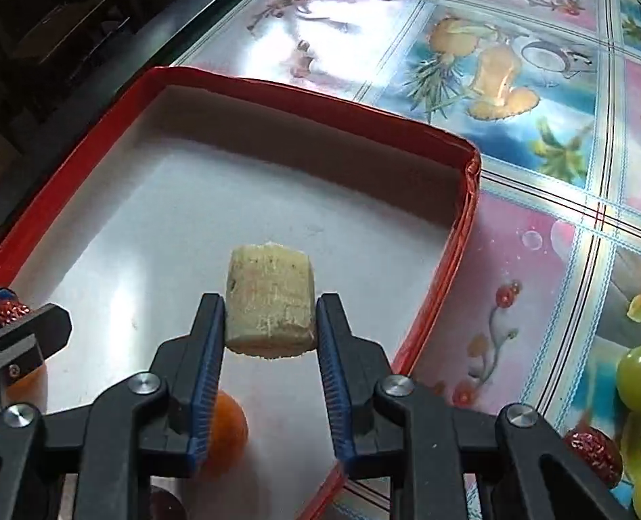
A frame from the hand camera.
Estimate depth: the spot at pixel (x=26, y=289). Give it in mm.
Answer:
The depth is 196 mm.
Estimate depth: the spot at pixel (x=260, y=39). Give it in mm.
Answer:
The depth is 267 mm.
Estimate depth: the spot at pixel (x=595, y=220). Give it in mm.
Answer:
The depth is 166 mm.
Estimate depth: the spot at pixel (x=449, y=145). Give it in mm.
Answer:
The depth is 166 mm.
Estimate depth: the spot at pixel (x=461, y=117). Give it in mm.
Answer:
The depth is 205 mm.
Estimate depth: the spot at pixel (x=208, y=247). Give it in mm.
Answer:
The depth is 193 mm.
